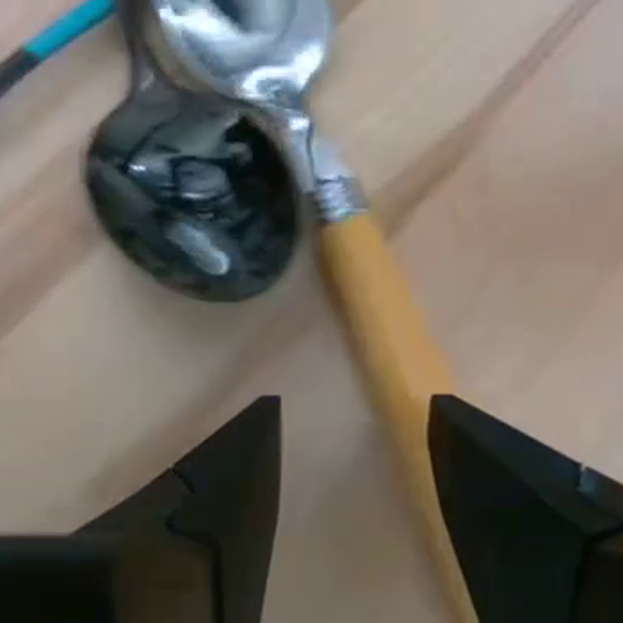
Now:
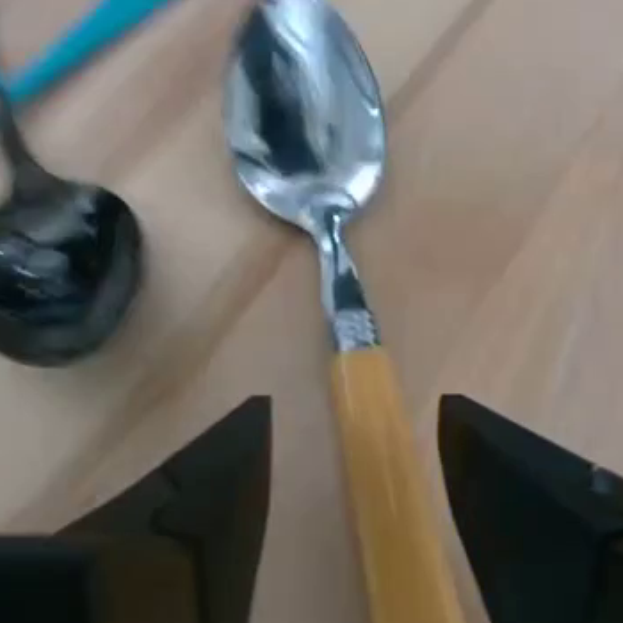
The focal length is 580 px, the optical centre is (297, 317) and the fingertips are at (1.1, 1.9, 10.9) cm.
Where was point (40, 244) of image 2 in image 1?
[193, 158]
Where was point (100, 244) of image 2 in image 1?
[255, 169]
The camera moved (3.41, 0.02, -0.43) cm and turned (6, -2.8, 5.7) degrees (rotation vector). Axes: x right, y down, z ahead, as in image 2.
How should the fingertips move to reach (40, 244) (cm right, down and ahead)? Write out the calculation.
In image 1: (193, 158)
Lens distortion: small
Corrected for the turn = (193, 158) rotated by (-6, 2.8, -5.7) degrees = (212, 232)
Parallax in x = 212 - 40 = 172 px
Pixels from centre = 212 - 297 = -85 px
Depth = (focal length * move right - pixels from centre * move ahead) / parallax = (580 * 3.41 - (-85) * (-0.43)) / 172 = (1977.8 - 36.55) / 172 = 1941.25 / 172 = 11.3 cm
Right of the camera = (x - centre x) * depth / focal length = (40 - 297) * 11.3 / 580 = -5.0 cm
Down from the camera = (y - centre y) * depth / focal length = (244 - 317) * 11.3 / 580 = -1.4 cm
From the fingertips = (right, down, depth) - fingertips = (-5.0, -1.4, 11.3) - (1.1, 1.9, 10.9) = (-6.1, -3.3, 0.4) cm
Would the fingertips close on that exact spot? no
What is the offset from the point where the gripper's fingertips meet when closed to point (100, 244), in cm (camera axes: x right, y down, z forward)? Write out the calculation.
In image 1: (255, 169)
Lens distortion: small
Corrected for the turn = (255, 169) rotated by (-6, 2.8, -5.7) degrees = (273, 236)
Parallax in x = 273 - 100 = 173 px
Pixels from centre = 273 - 297 = -24 px
Depth = (focal length * move right - pixels from centre * move ahead) / parallax = (580 * 3.41 - (-24) * (-0.43)) / 173 = (1977.8 - 10.32) / 173 = 1967.48 / 173 = 11.4 cm
Right of the camera = (x - centre x) * depth / focal length = (100 - 297) * 11.4 / 580 = -3.9 cm
Down from the camera = (y - centre y) * depth / focal length = (244 - 317) * 11.4 / 580 = -1.4 cm
From the fingertips = (right, down, depth) - fingertips = (-3.9, -1.4, 11.4) - (1.1, 1.9, 10.9) = (-5.0, -3.3, 0.5) cm
Would the fingertips close on that exact spot? no
